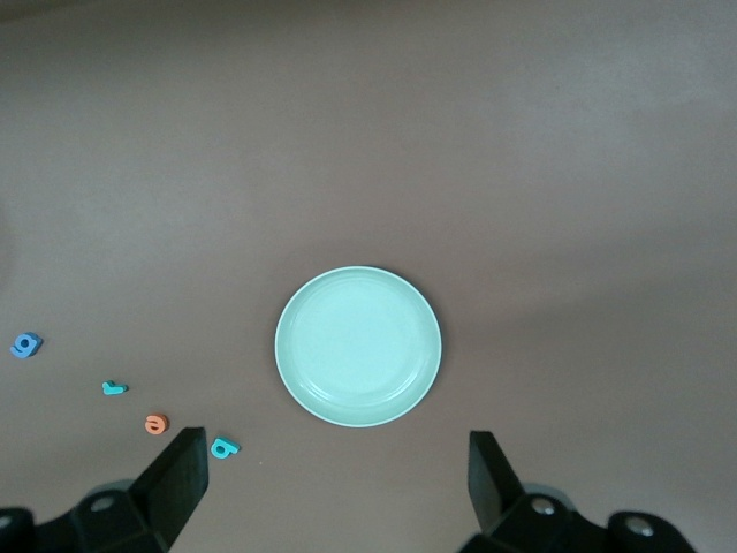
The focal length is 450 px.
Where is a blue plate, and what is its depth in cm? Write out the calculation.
Location: (357, 346)
Edge pixels: (275, 346), (440, 346)
Span in the image = 440 − 275 = 165 px
True span ≈ 19.7 cm
Depth = focal length × true span / span in the image = 450 × 19.7 / 165 = 53.7 cm
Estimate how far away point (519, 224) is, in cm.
53.0
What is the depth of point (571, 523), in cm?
10.0
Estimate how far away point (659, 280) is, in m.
0.54
